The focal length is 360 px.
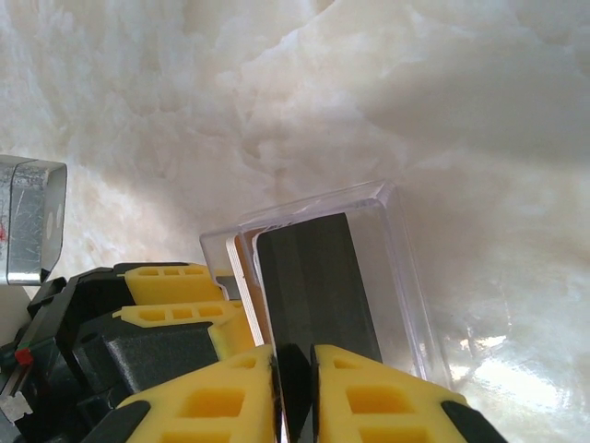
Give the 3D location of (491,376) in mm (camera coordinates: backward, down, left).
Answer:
(-149, 62, -82)

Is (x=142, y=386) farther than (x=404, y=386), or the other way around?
(x=142, y=386)

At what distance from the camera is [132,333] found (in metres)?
0.13

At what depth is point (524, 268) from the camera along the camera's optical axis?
0.436 feet

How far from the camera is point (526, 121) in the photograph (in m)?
0.12

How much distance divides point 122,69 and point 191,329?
200 mm

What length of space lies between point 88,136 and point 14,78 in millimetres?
140

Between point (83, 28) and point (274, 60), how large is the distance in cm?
18.2

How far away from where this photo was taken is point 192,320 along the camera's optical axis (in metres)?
0.15

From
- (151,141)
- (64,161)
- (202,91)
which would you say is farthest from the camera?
(64,161)

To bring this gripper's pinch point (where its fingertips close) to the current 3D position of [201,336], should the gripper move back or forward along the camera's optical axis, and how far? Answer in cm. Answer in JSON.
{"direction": "forward", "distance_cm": 4.5}

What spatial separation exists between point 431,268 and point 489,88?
72 mm

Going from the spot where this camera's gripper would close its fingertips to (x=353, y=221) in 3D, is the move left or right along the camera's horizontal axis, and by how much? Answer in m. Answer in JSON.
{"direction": "right", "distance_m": 0.027}

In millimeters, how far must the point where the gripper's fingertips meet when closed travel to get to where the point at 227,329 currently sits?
60

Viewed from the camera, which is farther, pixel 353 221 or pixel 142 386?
pixel 353 221

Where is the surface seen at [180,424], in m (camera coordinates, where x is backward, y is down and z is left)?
(-0.058, 0.032, 0.019)

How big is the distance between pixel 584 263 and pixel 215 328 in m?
0.13

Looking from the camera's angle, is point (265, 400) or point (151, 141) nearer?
point (265, 400)

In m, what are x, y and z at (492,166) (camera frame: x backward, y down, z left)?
(-0.132, -0.022, -0.072)

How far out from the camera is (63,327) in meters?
0.14

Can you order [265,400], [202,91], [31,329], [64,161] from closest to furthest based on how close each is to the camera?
[265,400]
[31,329]
[202,91]
[64,161]

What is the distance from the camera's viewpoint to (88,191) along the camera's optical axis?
0.32 m

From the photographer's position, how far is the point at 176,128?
0.747ft

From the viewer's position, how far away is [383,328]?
6.84 inches

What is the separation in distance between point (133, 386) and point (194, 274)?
0.239ft

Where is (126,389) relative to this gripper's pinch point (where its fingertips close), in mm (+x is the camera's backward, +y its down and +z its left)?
(-42, 26, 64)

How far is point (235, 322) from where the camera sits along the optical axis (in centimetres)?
15.1
